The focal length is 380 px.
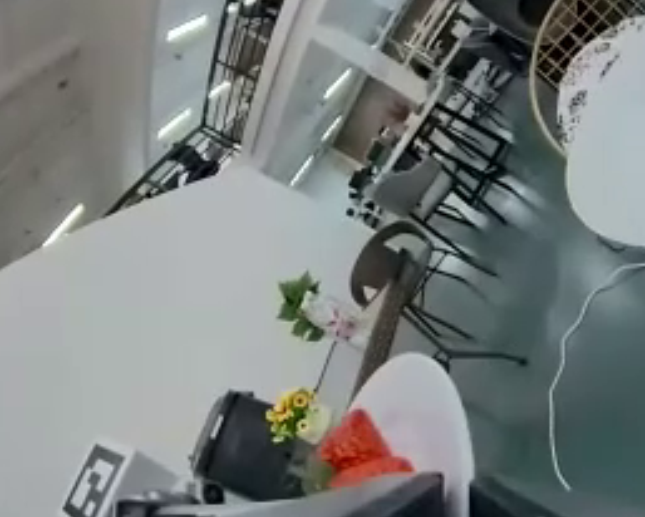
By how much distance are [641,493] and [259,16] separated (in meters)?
6.07

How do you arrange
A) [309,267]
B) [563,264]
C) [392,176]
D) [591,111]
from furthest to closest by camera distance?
[309,267] > [392,176] > [563,264] > [591,111]

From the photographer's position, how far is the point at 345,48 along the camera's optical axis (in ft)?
15.09

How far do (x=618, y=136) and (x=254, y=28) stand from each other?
5778 millimetres

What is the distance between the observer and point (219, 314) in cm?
300.2

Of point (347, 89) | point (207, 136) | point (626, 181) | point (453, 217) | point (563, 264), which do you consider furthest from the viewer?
point (207, 136)

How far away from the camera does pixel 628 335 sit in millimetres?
847

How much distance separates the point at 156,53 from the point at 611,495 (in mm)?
6598

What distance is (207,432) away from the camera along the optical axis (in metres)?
2.04

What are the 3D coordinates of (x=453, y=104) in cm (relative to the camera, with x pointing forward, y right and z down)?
(315.8, 108.0, -140.4)

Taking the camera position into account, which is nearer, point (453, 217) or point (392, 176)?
point (392, 176)

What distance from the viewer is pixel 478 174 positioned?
257.8cm

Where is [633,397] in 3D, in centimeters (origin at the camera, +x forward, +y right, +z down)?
(73.1, 80.2, 37.1)

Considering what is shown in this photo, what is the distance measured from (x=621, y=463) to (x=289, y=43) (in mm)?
5343

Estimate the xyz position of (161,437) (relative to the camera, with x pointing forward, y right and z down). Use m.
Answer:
(2.380, -1.089, 1.103)

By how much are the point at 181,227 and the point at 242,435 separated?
6.669 ft

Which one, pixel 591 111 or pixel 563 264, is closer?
pixel 591 111

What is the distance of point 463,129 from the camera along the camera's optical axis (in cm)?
293.1

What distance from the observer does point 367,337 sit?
4.089ft

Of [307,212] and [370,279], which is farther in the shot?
[307,212]

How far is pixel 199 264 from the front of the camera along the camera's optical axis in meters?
3.27

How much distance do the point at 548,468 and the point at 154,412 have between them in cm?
241.1

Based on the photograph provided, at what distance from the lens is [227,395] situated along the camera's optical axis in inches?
87.86
